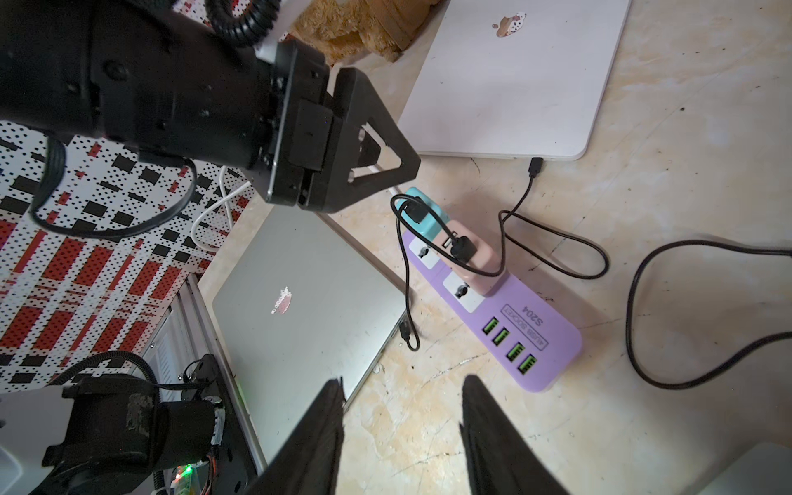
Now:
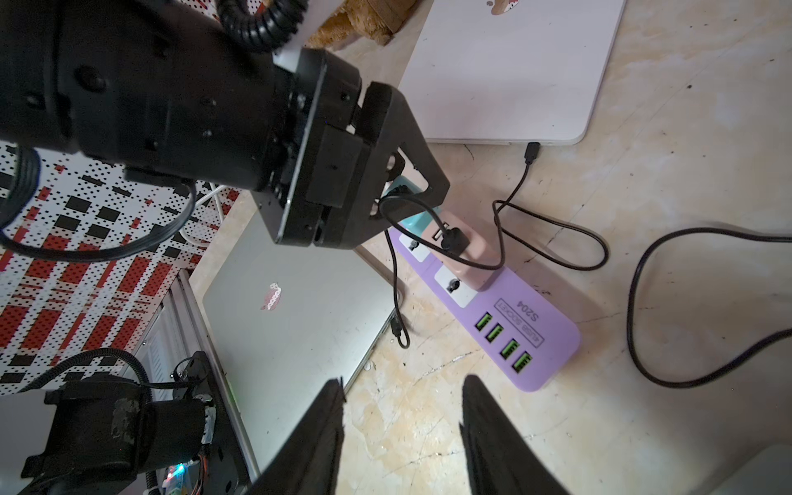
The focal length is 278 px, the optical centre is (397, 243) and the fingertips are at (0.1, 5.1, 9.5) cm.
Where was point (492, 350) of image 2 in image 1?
[499, 353]
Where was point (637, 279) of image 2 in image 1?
[635, 287]
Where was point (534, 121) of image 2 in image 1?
[536, 136]
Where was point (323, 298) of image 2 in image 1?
[333, 303]
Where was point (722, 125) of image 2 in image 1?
[713, 146]
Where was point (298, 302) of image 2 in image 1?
[308, 306]
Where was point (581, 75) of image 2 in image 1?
[580, 95]
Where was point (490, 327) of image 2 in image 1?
[496, 331]
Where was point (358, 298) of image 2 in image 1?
[367, 303]
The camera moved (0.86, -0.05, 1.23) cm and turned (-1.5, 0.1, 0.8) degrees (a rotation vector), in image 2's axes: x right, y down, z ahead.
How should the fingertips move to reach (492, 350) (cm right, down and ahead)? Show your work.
In image 1: (499, 353)
Lens distortion: small
Corrected for the turn = (499, 353) rotated by (1.5, -0.1, -0.8) degrees = (499, 343)
Parallax in x = 499 − 492 = 7 px, too small to triangulate
Depth ≈ 17.6 cm
Right of the camera ≈ 6.1 cm
Down from the camera ≈ 6.3 cm
From the fingertips = (right, down, depth) − fingertips = (6.1, 6.3, 17.6) − (0.1, 5.1, 9.5) = (6.0, 1.2, 8.1) cm
If I closed now, would that point be between the fingertips? no
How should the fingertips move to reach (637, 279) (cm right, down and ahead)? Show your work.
In image 1: (635, 287)
Lens distortion: small
Corrected for the turn = (635, 287) rotated by (1.5, -0.1, -0.8) degrees = (634, 276)
Parallax in x = 634 − 637 = -3 px, too small to triangulate
Depth ≈ 16.8 cm
Right of the camera ≈ 14.6 cm
Down from the camera ≈ 2.0 cm
From the fingertips = (right, down, depth) − fingertips = (14.6, 2.0, 16.8) − (0.1, 5.1, 9.5) = (14.5, -3.1, 7.3) cm
If I closed now, would that point be between the fingertips? no
